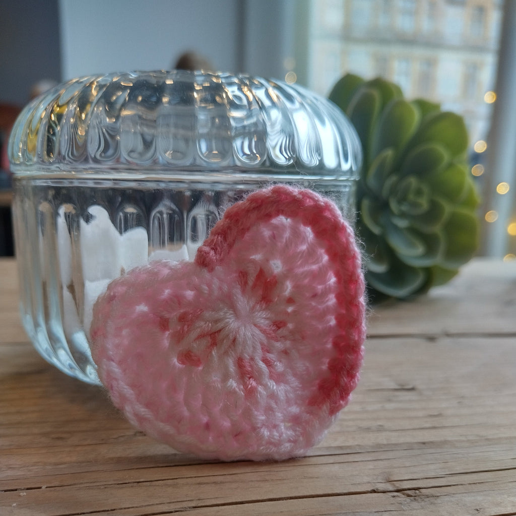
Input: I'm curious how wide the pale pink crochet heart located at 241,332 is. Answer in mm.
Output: 71 millimetres
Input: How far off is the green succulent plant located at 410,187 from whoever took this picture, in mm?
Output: 328 millimetres
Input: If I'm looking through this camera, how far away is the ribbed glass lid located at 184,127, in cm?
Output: 19.9 centimetres
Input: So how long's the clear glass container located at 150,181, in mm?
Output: 98 millimetres
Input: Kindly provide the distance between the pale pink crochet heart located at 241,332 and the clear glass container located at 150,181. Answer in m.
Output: 0.054 metres
